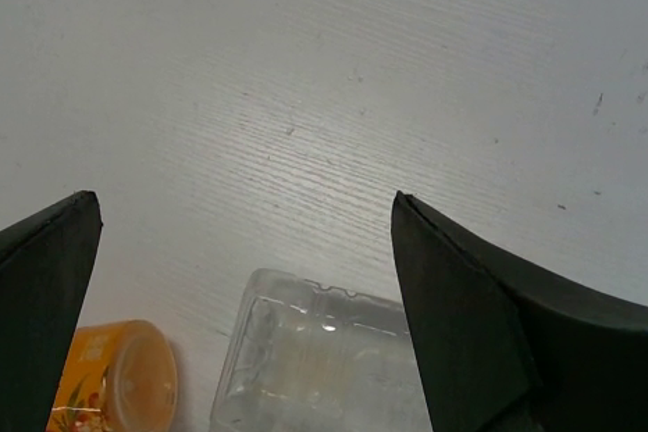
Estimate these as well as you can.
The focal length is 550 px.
Centering the tool tip on the orange-filled bottle seen at (117, 393) calls for a sideways translation of 0.063 m to the left.
